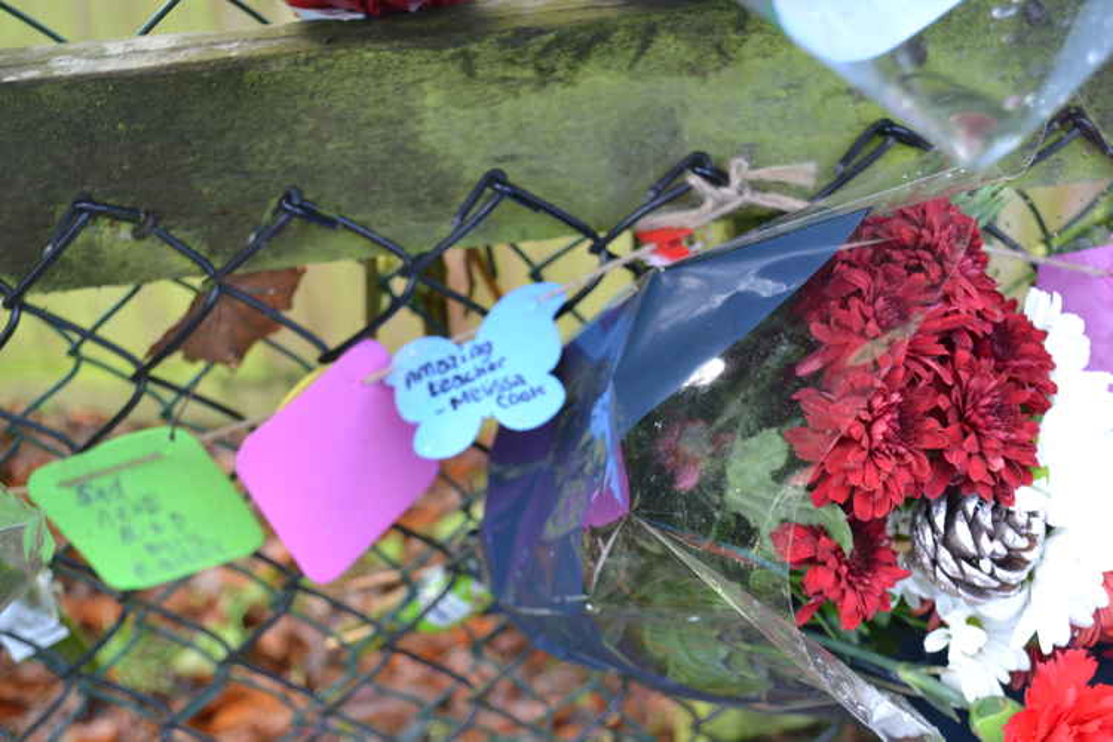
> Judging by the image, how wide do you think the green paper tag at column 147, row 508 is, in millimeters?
59 millimeters.
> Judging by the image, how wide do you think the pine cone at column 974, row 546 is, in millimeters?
41 millimeters.
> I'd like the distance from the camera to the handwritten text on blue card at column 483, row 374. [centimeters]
63.4 centimeters.
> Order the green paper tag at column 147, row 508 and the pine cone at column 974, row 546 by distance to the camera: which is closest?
The pine cone.
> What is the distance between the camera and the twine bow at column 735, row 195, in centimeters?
62.7 centimeters.
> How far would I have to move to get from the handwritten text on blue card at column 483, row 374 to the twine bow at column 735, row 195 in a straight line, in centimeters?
10.8 centimeters.
